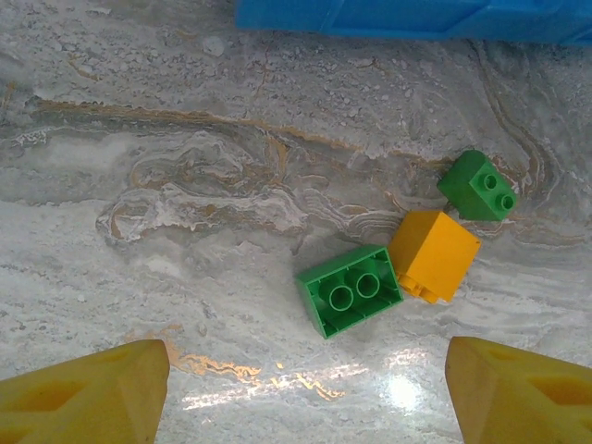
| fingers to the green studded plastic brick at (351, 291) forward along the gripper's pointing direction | 0.08 meters |
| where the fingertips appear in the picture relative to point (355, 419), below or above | above |
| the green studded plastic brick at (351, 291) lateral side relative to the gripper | right |
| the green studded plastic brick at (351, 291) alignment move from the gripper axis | right 0.02 meters, down 0.04 meters |
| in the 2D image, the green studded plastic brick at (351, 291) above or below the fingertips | above |
